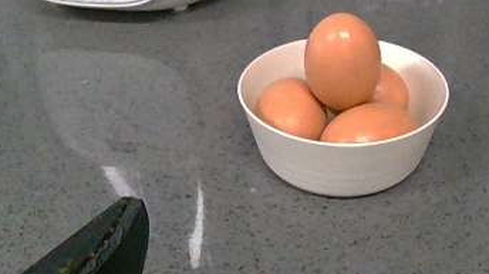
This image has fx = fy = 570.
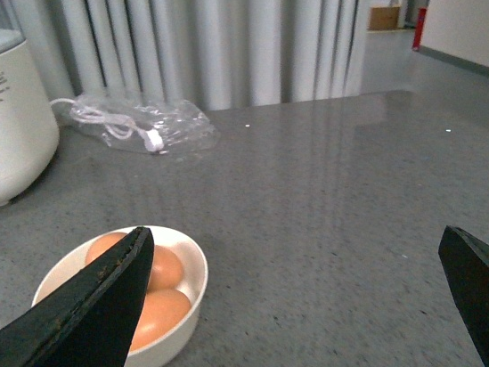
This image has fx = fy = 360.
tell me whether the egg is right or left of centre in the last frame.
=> left
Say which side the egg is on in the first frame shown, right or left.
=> right
